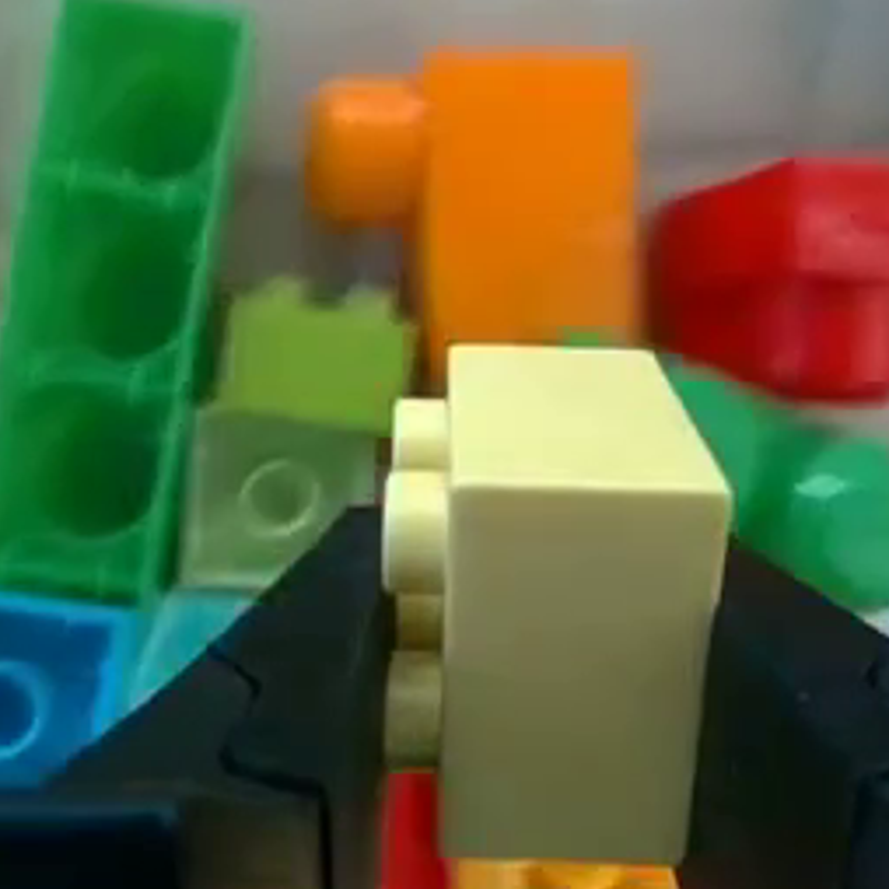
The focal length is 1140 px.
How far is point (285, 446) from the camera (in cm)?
19.8
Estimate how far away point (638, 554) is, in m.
0.080
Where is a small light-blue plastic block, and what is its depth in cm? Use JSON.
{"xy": [187, 614], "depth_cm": 18.3}
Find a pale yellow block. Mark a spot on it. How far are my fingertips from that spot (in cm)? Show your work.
Where the fingertips would meet: at (517, 548), depth ≈ 11.0 cm
Pale yellow block: at (586, 481), depth ≈ 7.9 cm
Ahead = object depth - fingertip depth = 7.9 - 11.0 = -3.1 cm
Right of the fingertips ≈ 0.2 cm
Down from the fingertips ≈ -1.0 cm
Distance = √(ahead² + right² + down²) = √((-3.1)² + 0.2² + (-1.0)²) = 3.3 cm
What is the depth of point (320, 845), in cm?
6.2
